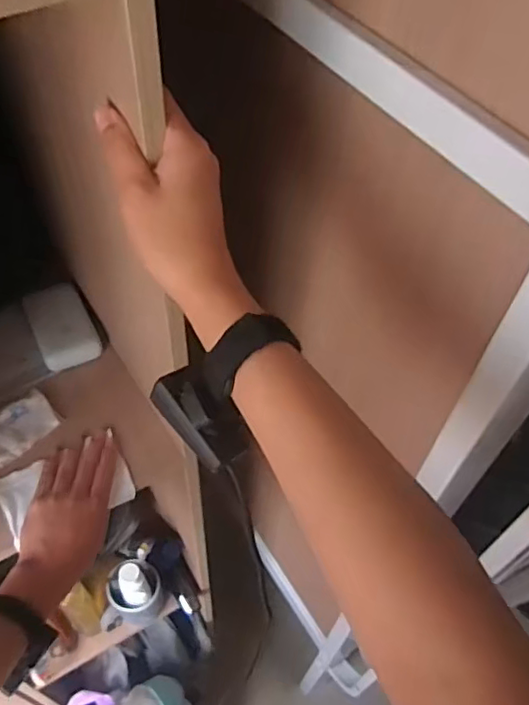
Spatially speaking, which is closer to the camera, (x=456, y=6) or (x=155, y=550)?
(x=456, y=6)

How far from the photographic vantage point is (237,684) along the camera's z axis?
136.3cm

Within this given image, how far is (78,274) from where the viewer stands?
31.97 inches

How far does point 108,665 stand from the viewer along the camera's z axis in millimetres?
1223

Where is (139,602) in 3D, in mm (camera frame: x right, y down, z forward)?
(-200, 402, 919)

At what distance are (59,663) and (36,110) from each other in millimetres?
818

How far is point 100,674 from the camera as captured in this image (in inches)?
47.95

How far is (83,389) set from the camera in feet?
2.350

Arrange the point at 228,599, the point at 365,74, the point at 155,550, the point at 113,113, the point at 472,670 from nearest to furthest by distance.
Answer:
the point at 472,670 → the point at 113,113 → the point at 365,74 → the point at 155,550 → the point at 228,599

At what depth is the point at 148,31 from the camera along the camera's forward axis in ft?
1.099

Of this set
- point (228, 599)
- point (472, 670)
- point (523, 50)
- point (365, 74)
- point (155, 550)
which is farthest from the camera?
point (228, 599)

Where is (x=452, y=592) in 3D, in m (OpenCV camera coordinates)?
(0.081, 0.105, 0.260)

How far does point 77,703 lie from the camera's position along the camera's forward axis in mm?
972

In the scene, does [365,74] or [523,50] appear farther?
[365,74]

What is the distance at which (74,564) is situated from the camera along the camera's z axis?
0.564 metres

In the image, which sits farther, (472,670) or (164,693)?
(164,693)

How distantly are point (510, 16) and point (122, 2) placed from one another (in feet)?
0.649

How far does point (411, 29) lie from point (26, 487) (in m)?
0.542

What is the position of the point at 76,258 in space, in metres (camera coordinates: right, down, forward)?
(-0.252, -0.122, 0.810)

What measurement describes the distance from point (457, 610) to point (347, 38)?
0.368 metres

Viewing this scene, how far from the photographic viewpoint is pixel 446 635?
25.1 centimetres

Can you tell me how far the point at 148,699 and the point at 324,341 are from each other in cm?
72.8

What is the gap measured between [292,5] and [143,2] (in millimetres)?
185
